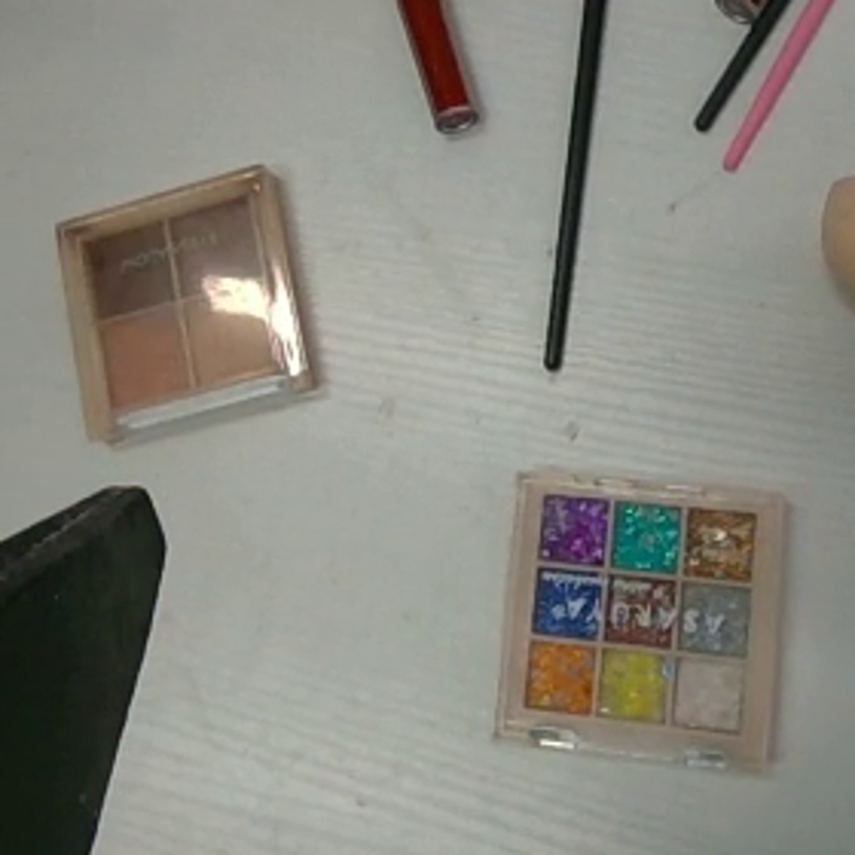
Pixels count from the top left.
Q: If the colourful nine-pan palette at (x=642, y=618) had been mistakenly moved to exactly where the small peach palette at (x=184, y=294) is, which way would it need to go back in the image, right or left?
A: right
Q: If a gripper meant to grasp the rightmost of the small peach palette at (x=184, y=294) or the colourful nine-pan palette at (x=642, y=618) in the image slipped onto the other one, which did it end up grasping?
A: the small peach palette
